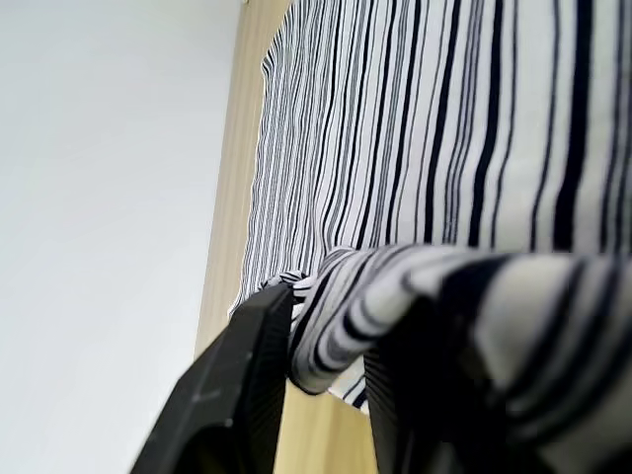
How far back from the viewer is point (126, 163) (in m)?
0.581

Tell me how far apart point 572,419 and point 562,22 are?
0.355 ft

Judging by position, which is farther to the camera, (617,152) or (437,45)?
(437,45)

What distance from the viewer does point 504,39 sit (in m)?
0.102

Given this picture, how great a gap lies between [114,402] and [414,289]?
69.0cm

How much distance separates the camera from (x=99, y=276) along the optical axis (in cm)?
55.2

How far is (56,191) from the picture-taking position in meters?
0.523

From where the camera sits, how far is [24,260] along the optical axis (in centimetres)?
49.6

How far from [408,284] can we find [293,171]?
0.206 meters

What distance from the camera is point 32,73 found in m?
0.508

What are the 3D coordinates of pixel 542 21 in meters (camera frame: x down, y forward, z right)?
(-0.073, 0.092, 0.069)

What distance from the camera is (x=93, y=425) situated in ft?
1.766

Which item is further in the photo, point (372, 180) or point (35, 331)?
point (35, 331)

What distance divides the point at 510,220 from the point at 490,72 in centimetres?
5.4

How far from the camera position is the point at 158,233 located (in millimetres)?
605

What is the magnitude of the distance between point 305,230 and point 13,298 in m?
0.570

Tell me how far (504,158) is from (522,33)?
41mm

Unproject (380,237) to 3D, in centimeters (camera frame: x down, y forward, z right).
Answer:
(-0.9, 14.3, 2.9)

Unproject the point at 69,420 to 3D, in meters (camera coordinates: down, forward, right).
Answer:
(0.289, 0.520, -0.442)

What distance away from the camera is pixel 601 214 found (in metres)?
0.079

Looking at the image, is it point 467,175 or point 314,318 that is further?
point 467,175

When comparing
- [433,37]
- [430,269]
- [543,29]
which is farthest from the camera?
[433,37]

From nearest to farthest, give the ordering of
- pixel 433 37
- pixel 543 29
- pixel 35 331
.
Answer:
pixel 543 29 < pixel 433 37 < pixel 35 331
